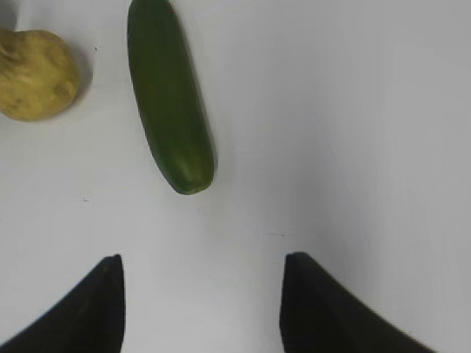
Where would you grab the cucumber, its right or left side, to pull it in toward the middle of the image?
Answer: right
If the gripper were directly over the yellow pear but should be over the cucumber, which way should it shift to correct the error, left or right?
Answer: right
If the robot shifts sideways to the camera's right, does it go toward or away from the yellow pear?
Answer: away from
